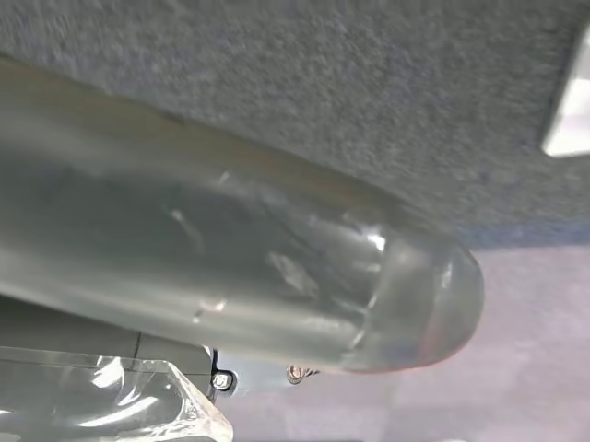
| further back: the spot at pixel (x=469, y=377) or the spot at pixel (x=588, y=30) | The spot at pixel (x=469, y=377). |
| depth to the spot at pixel (x=114, y=60) | 88.5 cm. |
| the spot at pixel (x=295, y=143) z distance from camera | 104.7 cm. |
| more distant of the spot at pixel (x=589, y=410) / the spot at pixel (x=486, y=258) | The spot at pixel (x=589, y=410). |
| depth to the spot at pixel (x=476, y=195) | 118.5 cm. |
| the spot at pixel (x=469, y=377) ↔ the spot at pixel (x=476, y=195) distance | 100.5 cm. |
